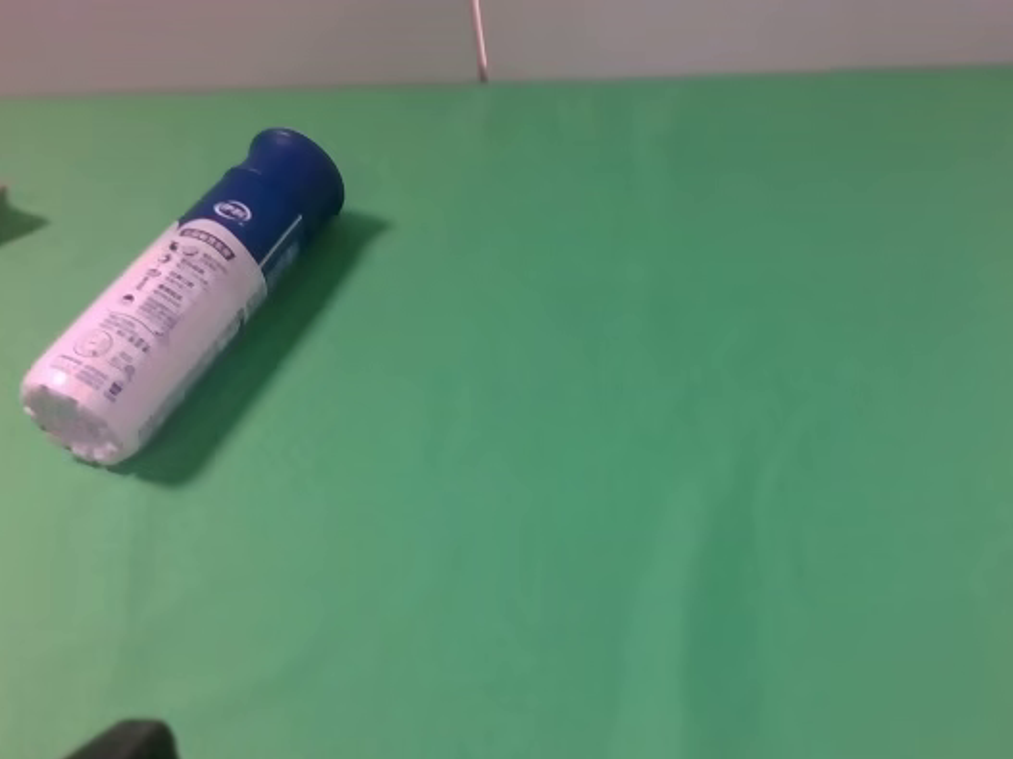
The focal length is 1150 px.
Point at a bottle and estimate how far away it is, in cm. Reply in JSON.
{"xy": [133, 354], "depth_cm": 44.4}
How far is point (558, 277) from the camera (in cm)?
53.4
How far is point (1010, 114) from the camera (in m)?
0.608
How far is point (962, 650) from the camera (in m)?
0.395
